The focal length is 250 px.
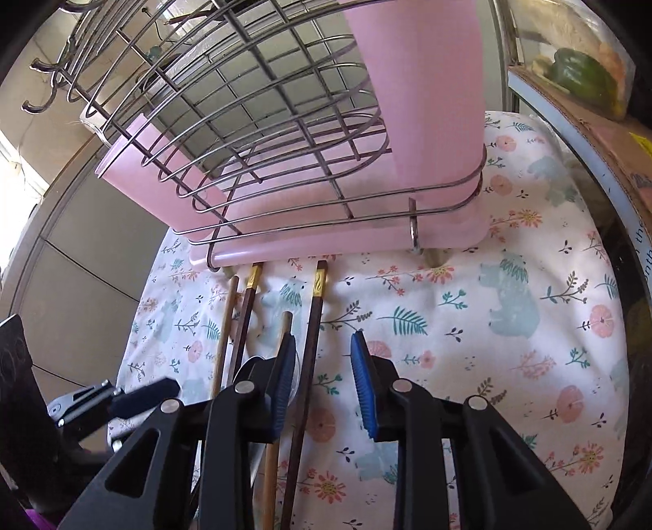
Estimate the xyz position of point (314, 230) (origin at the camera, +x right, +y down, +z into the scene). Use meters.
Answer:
(-0.007, -0.032, 0.169)

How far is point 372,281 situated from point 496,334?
92 millimetres

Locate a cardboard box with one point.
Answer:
(591,135)

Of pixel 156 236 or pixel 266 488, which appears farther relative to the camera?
pixel 156 236

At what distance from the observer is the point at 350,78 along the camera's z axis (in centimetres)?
66.4

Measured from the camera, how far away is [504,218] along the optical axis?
0.483 feet

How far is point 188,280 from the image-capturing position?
26.1cm

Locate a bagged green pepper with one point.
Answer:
(583, 73)

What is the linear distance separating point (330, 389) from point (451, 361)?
0.076 meters

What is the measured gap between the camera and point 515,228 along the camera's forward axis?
0.139m

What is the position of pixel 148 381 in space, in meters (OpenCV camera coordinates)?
(-0.197, 0.116, 0.212)

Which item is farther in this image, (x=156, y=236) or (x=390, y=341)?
(x=156, y=236)

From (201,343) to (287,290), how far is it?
102 millimetres

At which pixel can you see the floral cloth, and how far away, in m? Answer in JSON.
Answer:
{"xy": [509, 326], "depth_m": 0.121}

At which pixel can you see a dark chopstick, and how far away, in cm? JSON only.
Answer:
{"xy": [314, 326], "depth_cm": 16.6}

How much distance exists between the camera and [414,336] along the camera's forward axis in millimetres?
145

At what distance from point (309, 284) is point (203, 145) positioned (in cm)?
110.6

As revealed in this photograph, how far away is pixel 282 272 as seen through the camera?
0.210m

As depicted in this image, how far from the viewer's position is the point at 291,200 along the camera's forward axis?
18.5 cm

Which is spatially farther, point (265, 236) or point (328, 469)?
point (265, 236)

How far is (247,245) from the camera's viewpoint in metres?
0.194
